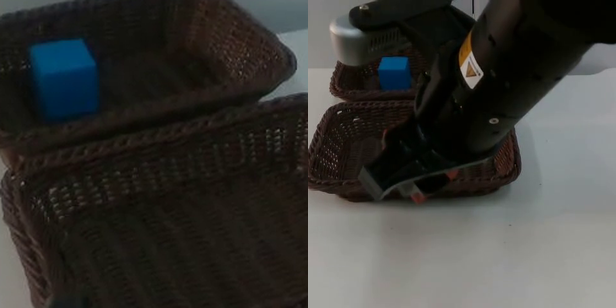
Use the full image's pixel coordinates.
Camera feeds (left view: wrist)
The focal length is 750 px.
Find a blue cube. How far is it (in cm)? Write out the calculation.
Location: (64, 79)
Endpoints: (32, 85), (97, 74)
Apparent size = sqrt((97 - 32)**2 + (85 - 74)**2) = 66 px
Physical size ~ 5.9 cm
Distance = focal length * physical size / apparent size = 750 * 5.9 / 66 = 67.0 cm
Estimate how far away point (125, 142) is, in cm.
58.4
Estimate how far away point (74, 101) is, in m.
0.668
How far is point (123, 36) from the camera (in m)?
0.758
